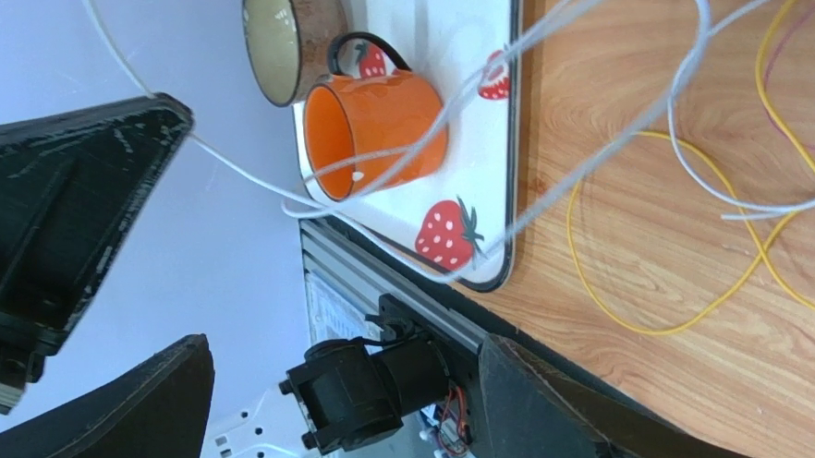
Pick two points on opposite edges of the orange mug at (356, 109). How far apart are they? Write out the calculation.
Actual size ≈ 10.7 cm
Edges: (308, 158), (404, 62)
Size in pixels = sqrt((404 - 308)^2 + (158 - 62)^2) = 136 px
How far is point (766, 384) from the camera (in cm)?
29.5
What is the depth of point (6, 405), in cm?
17.3
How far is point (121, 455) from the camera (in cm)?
9.0
